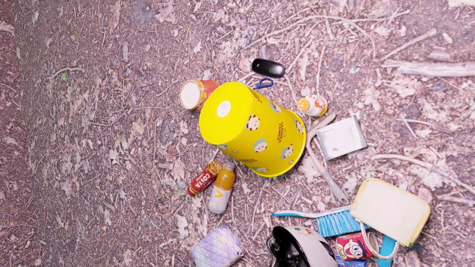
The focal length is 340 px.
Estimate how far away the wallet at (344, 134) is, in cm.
96.3
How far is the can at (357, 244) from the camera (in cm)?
92.1
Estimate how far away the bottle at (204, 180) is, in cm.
128.9
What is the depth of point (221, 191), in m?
1.188
